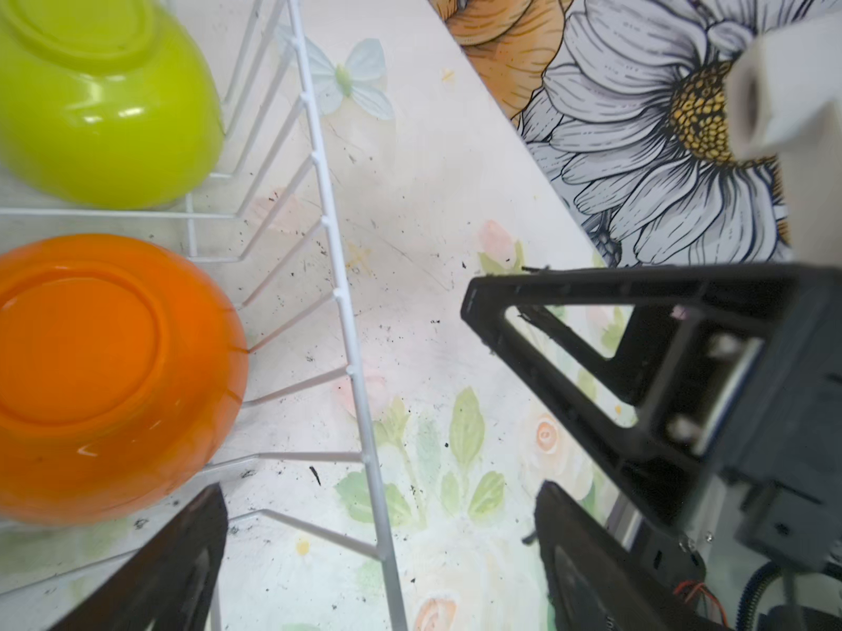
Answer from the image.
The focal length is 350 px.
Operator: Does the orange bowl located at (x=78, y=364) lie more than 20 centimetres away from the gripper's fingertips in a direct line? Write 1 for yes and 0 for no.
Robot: 0
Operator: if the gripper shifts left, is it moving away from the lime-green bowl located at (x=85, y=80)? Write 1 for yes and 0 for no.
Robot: 0
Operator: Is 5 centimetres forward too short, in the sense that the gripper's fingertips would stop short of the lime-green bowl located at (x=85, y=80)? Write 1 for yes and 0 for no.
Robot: 1
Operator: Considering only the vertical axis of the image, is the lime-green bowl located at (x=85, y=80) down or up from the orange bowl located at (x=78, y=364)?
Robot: Up
